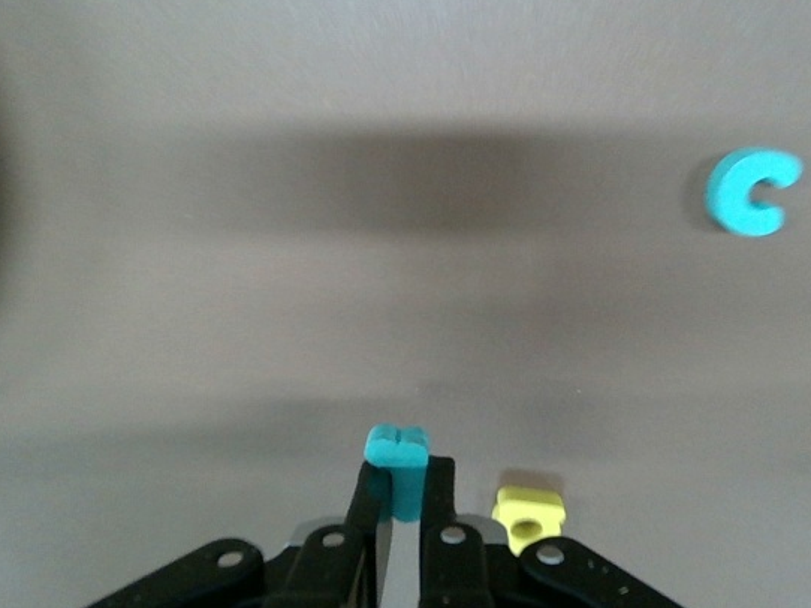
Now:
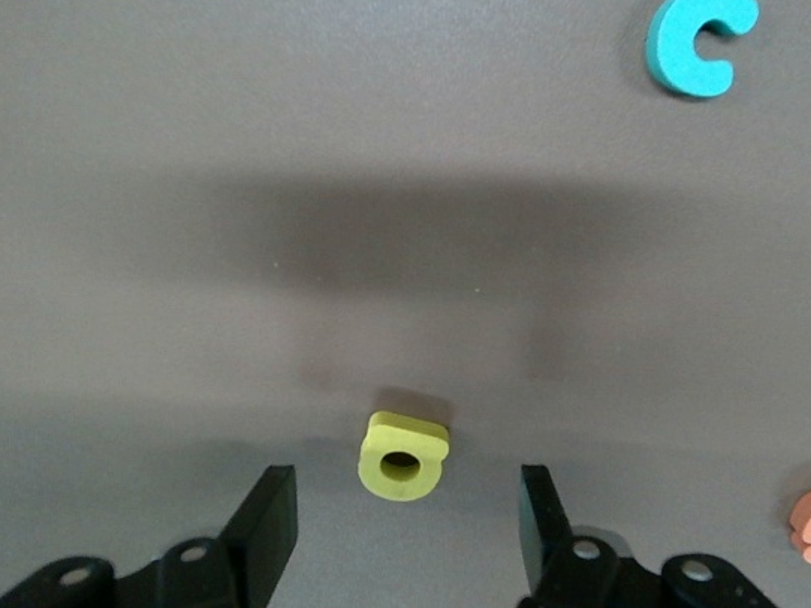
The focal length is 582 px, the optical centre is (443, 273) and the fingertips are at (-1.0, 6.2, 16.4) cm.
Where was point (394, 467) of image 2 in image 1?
[520, 528]
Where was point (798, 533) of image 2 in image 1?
out of view
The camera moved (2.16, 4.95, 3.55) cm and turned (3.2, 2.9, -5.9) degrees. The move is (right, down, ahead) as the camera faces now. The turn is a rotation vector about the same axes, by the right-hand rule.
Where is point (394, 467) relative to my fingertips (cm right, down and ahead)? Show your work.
Match in image 1: (520, 528)
Lens distortion: small
Without the rotation = (520, 528) rotated by (-3.2, -2.9, 5.9) degrees = (463, 572)
Parallax in y = 572 − 467 = 105 px
Pixels from centre = 572 − 273 = 299 px
Depth = (focal length × move down − pixels from centre × move ahead) ÷ parallax = (582 × 4.95 − 299 × 3.55) ÷ 105 = (2880.9 − 1061.45) ÷ 105 = 1819.45 ÷ 105 = 17.3 cm
Right of the camera = (x − centre x) × depth ÷ focal length = (394 − 443) × 17.3 ÷ 582 = -1.5 cm
Down from the camera = (y − centre y) × depth ÷ focal length = (467 − 273) × 17.3 ÷ 582 = 5.8 cm
Offset = (right, down, depth) − fingertips = (-1.5, 5.8, 17.3) − (-1.0, 6.2, 16.4) = (-0.5, -0.4, 0.9) cm
Between the fingers? maybe
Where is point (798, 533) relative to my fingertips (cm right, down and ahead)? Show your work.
Match in image 1: out of view, so can't triangulate
Estimated depth ≈ 18.3 cm
Right of the camera ≈ 11.3 cm
Down from the camera ≈ 8.3 cm
Offset = (right, down, depth) − fingertips = (11.3, 8.3, 18.3) − (-1.0, 6.2, 16.4) = (12.3, 2.1, 1.9) cm
Between the fingers? no
